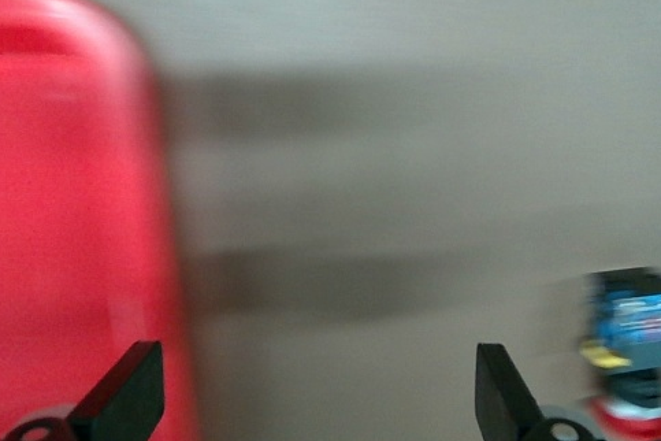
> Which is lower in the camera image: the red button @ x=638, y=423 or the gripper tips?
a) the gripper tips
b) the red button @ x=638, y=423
b
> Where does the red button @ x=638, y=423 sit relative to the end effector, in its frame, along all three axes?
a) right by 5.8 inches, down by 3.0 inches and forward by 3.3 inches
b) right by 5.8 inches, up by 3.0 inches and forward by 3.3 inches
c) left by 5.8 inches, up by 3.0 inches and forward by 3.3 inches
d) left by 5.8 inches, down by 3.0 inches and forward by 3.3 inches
a
